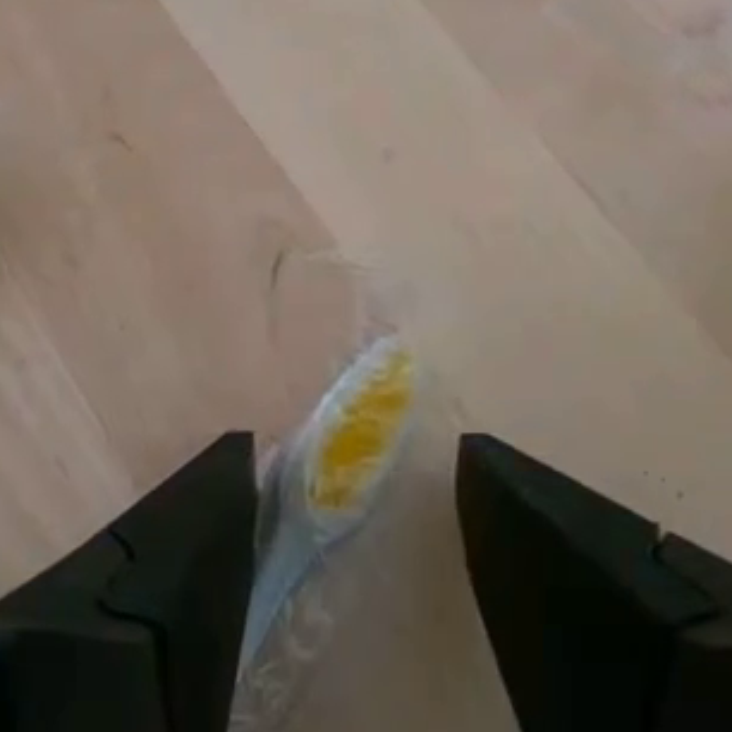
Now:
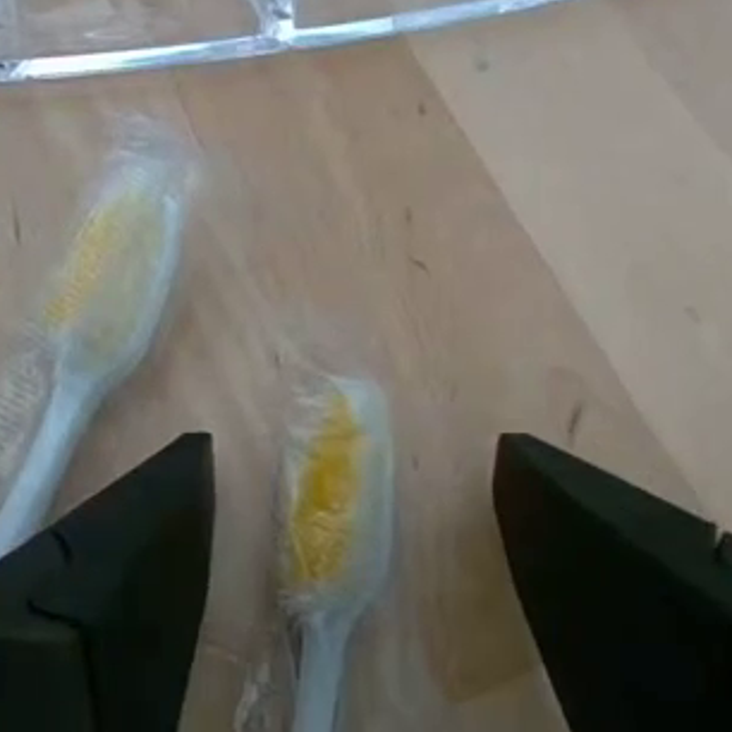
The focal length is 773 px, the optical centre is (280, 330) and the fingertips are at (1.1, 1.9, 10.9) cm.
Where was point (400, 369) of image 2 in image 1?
[102, 245]
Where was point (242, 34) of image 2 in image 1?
out of view
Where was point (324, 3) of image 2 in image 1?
out of view
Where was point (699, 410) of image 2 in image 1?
[396, 241]
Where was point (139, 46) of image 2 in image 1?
out of view
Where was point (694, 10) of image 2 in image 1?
out of view
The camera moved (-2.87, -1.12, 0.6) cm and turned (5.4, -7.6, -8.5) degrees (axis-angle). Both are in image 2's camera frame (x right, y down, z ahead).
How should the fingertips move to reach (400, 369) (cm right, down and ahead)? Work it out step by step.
In image 1: (102, 245)
Lens distortion: small
Corrected for the turn = (102, 245) rotated by (-5.4, 7.6, 8.5) degrees = (217, 302)
Shift in x = 217 − 400 = -183 px
Pixels from centre = 217 − 280 = -63 px
Depth = (focal length × move right − pixels from centre × move ahead) ÷ shift = (773 × (-2.87) − (-63) × 0.6) ÷ (-183) = (-2218.51 − (-37.8)) ÷ (-183) = -2180.71 ÷ (-183) = 11.9 cm
Right of the camera = (x − centre x) × depth ÷ focal length = (400 − 280) × 11.9 ÷ 773 = 1.8 cm
Down from the camera = (y − centre y) × depth ÷ focal length = (369 − 330) × 11.9 ÷ 773 = 0.6 cm
From the fingertips = (right, down, depth) − fingertips = (1.8, 0.6, 11.9) − (1.1, 1.9, 10.9) = (0.7, -1.3, 1.0) cm
Is that point where the fingertips would close? maybe
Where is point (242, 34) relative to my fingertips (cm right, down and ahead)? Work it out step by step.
In image 1: out of view, so can't triangulate
Depth by eye ≈ 14.9 cm
Right of the camera = (x − centre x) × depth ÷ focal length = (242 − 280) × 14.9 ÷ 773 = -0.7 cm
Down from the camera = (y − centre y) × depth ÷ focal length = (34 − 330) × 14.9 ÷ 773 = -5.7 cm
From the fingertips = (right, down, depth) − fingertips = (-0.7, -5.7, 14.9) − (1.1, 1.9, 10.9) = (-1.8, -7.6, 4.0) cm
Is that point where the fingertips would close? no
